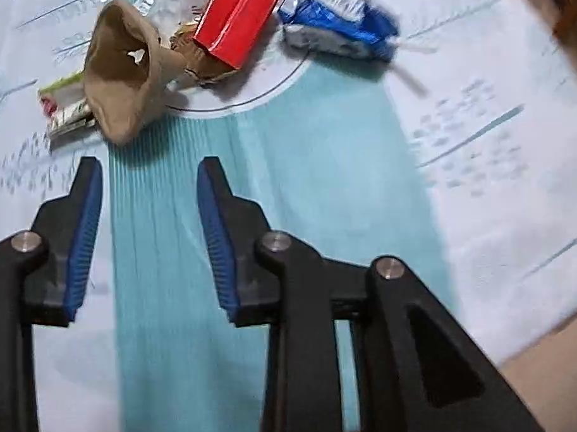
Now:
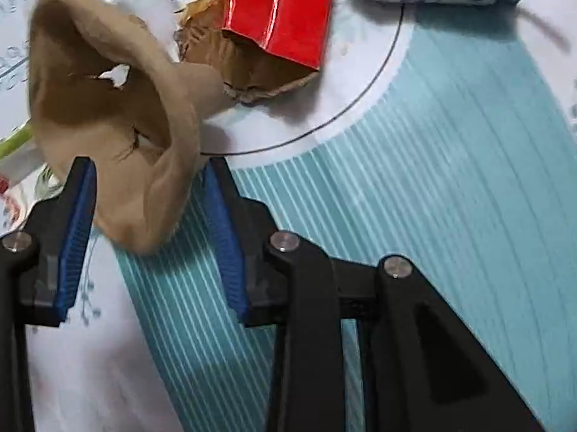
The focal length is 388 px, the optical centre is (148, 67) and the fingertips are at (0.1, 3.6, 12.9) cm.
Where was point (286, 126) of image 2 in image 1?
[219, 101]
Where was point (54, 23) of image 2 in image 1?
[112, 19]
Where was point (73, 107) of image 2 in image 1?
[109, 68]
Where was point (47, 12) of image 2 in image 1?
[110, 12]
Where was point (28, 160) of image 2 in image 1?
[74, 95]
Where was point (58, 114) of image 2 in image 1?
[100, 70]
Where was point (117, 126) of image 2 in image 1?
[130, 82]
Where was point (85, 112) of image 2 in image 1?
[114, 73]
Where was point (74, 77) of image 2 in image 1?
[115, 50]
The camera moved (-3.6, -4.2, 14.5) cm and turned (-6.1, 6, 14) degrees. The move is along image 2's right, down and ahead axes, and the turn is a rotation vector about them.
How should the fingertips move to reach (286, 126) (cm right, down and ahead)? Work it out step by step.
Same point in image 1: (219, 101)
Lens distortion: small
With the camera's turn undone = (219, 101) rotated by (6.1, -6, -14) degrees = (179, 47)
Parallax in x = 179 - 286 = -107 px
Pixels from centre = 179 - 148 = 31 px
Depth = (focal length * move right - pixels from centre * move ahead) / parallax = (388 * (-3.6) - 31 * 14.5) / (-107) = (-1396.8 - 449.5) / (-107) = -1846.3 / (-107) = 17.3 cm
Right of the camera: about 6.5 cm
Down from the camera: about 2.8 cm
Offset = (right, down, depth) - fingertips = (6.5, 2.8, 17.3) - (0.1, 3.6, 12.9) = (6.4, -0.8, 4.4) cm
Would the fingertips close on that exact spot? no
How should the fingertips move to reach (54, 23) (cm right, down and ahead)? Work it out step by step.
Same point in image 1: (112, 19)
Lens distortion: small
With the camera's turn undone = (112, 19) rotated by (6.1, -6, -14) degrees = (54, -9)
Parallax in y = -9 - 23 = -32 px
Pixels from centre = -9 - 67 = -76 px
Depth = (focal length * move down - pixels from centre * move ahead) / parallax = (388 * (-4.2) - (-76) * 14.5) / (-32) = (-1629.6 - (-1102)) / (-32) = -527.6 / (-32) = 16.5 cm
Right of the camera = (x - centre x) * depth / focal length = (54 - 148) * 16.5 / 388 = -4.0 cm
Down from the camera = (y - centre y) * depth / focal length = (23 - 67) * 16.5 / 388 = -1.9 cm
Offset = (right, down, depth) - fingertips = (-4.0, -1.9, 16.5) - (0.1, 3.6, 12.9) = (-4.1, -5.5, 3.6) cm
Would the fingertips close on that exact spot? no
